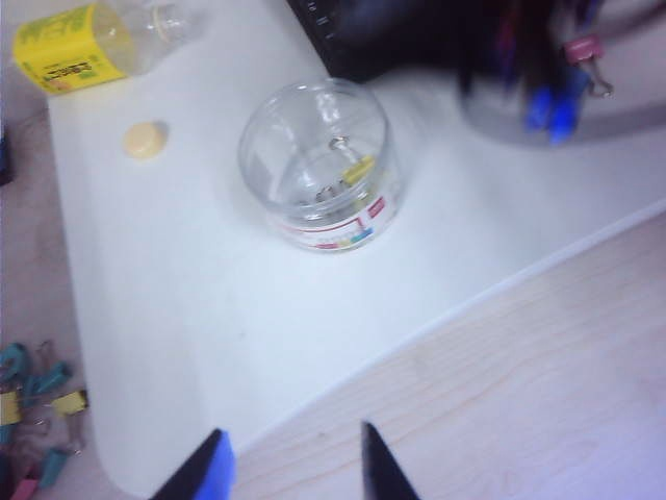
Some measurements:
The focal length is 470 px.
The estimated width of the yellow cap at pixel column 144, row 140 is 3.5 centimeters.
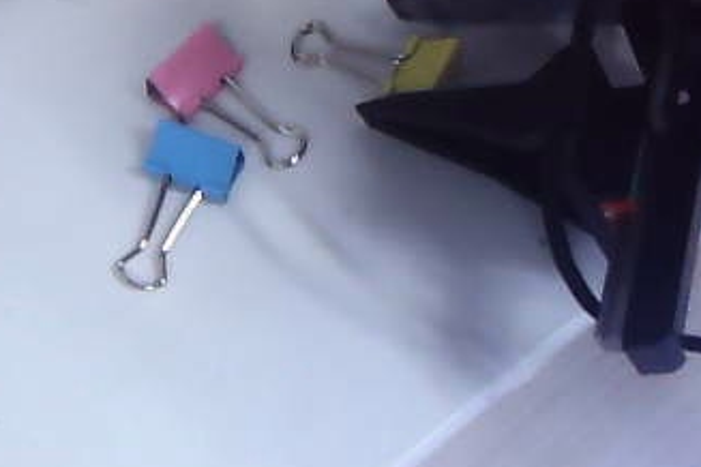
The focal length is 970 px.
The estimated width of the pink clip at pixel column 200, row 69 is 1.7 centimeters.
